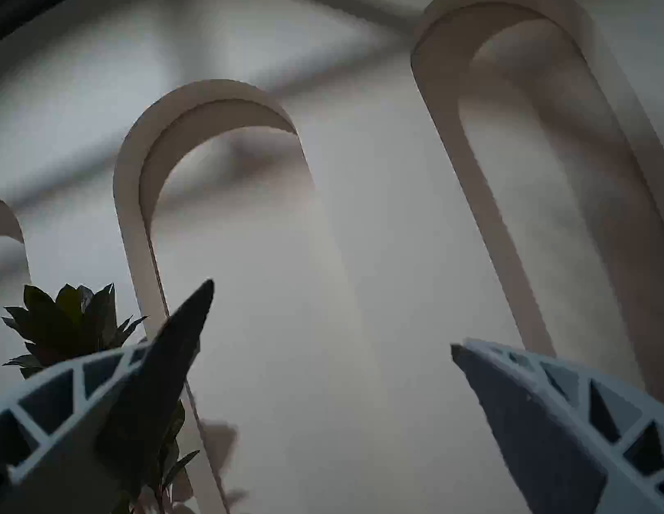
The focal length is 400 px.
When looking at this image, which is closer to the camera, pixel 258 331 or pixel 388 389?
pixel 388 389

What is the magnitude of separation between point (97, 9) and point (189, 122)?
752 millimetres

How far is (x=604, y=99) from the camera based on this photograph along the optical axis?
1.55m

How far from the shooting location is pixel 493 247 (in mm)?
1558

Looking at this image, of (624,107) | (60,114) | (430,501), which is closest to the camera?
(430,501)

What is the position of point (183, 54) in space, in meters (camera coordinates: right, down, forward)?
(-0.637, -0.861, 1.592)

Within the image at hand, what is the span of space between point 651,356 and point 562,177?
2.629 ft

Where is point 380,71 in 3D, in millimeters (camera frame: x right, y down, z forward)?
(189, -710, 1477)

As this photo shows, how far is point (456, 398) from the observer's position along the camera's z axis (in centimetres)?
133.9

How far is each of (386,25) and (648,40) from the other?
3.535 ft

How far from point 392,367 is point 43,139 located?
1.79 m

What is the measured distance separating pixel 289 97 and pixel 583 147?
1225 millimetres

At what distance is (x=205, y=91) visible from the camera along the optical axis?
5.424 ft

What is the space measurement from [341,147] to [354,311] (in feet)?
2.11

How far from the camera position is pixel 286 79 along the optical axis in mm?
1521

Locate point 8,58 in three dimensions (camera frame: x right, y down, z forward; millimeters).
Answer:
(-1680, -1008, 1731)

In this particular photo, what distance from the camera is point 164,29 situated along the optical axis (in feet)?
5.31

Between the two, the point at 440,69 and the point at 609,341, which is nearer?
the point at 609,341

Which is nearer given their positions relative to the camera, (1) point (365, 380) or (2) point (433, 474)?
(2) point (433, 474)

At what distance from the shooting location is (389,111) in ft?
4.78

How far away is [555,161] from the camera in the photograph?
1.56 m

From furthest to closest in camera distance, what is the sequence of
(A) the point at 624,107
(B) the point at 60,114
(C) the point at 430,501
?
(B) the point at 60,114 > (A) the point at 624,107 > (C) the point at 430,501

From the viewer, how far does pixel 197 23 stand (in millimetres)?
1599
